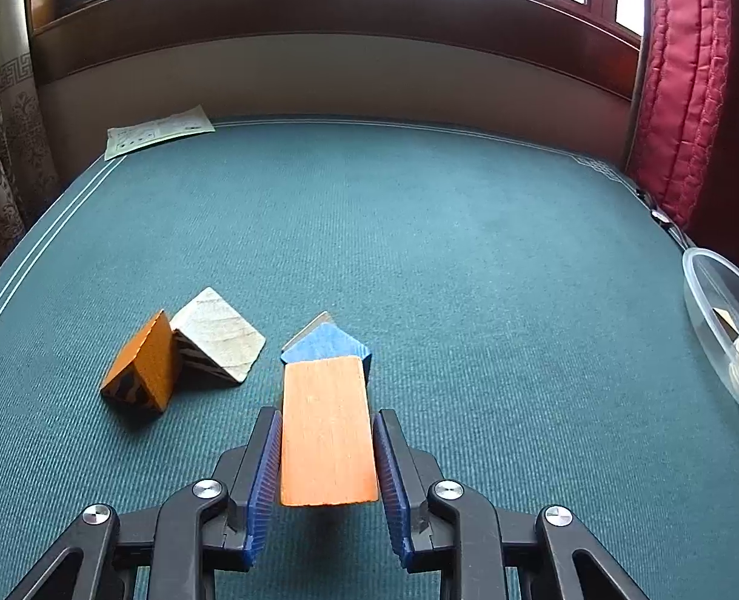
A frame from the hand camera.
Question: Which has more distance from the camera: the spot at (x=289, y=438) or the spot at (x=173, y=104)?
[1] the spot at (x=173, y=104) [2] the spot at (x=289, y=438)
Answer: 1

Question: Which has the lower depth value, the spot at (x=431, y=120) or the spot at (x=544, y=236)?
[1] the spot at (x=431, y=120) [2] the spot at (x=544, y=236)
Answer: 2

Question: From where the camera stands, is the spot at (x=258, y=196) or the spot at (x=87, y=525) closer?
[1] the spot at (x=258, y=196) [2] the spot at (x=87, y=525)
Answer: 2

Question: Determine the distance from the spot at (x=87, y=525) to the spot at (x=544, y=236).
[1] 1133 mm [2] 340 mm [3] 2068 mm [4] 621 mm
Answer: 2

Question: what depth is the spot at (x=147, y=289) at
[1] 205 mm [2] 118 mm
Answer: 1

